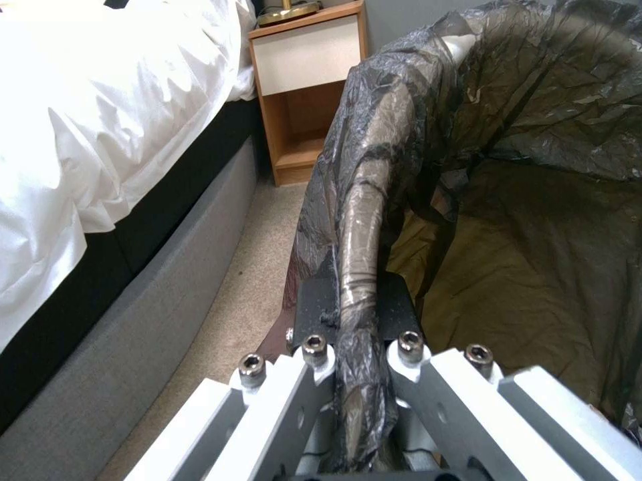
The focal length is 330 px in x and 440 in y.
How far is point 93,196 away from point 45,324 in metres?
0.154

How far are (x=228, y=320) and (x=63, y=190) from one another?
1.409 ft

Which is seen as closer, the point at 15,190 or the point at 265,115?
the point at 15,190

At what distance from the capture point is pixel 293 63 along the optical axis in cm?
102.8

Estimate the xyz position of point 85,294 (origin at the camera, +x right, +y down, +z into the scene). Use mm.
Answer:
(-373, 61, 512)

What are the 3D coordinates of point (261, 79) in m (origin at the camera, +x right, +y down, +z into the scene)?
(-0.194, -0.404, 1.070)

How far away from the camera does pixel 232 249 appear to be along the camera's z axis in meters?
0.899

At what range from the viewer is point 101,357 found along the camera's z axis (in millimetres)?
521

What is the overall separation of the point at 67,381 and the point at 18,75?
1.051 feet

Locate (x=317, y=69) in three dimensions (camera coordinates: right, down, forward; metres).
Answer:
(-0.007, -0.410, 1.023)

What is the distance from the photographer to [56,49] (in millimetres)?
480

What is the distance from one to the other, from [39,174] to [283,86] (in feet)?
2.584

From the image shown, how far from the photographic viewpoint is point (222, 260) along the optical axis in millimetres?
845

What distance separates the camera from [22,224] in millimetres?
369

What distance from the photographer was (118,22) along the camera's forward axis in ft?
1.987

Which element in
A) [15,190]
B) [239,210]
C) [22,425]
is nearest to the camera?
[15,190]

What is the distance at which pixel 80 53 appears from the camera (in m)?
0.506

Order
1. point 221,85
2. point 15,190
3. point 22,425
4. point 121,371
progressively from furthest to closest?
point 221,85 → point 121,371 → point 22,425 → point 15,190

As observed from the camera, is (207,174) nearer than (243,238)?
Yes

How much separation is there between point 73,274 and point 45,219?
0.131m

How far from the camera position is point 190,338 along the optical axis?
28.58 inches

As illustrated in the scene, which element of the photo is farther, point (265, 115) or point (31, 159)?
point (265, 115)

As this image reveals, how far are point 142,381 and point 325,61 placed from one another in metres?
0.818
